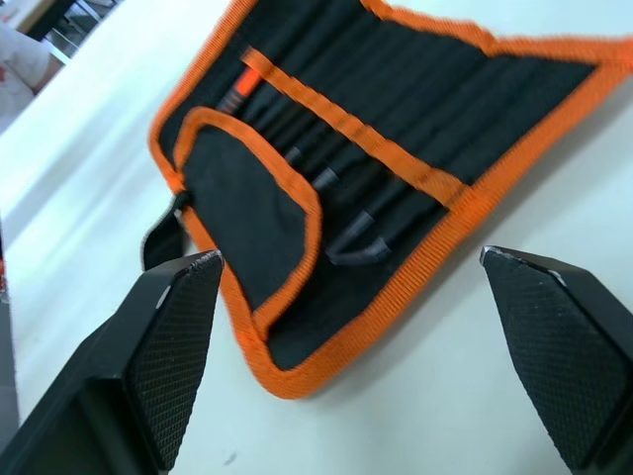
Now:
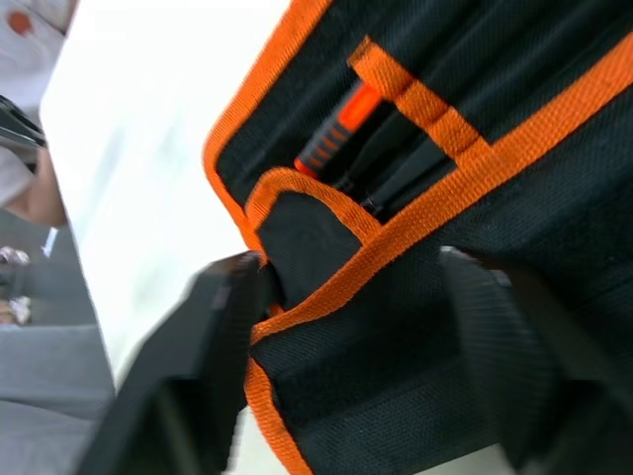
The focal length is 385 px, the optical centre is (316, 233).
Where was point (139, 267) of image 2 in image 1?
[86, 262]
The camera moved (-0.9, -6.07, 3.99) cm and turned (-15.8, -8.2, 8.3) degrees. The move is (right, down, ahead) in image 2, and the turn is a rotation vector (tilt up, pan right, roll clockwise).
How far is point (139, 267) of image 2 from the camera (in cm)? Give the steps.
In image 1: (86, 262)
Lens distortion: small
With the camera's turn undone = (86, 262) rotated by (15.8, 8.2, -8.3) degrees = (153, 184)
Parallax in y = 184 - 267 = -83 px
Pixels from centre = 184 - 233 = -49 px
Depth = (focal length × move down - pixels from centre × move ahead) / parallax = (385 × (-6.07) - (-49) × 3.99) / (-83) = (-2336.95 - (-195.51)) / (-83) = -2141.44 / (-83) = 25.8 cm
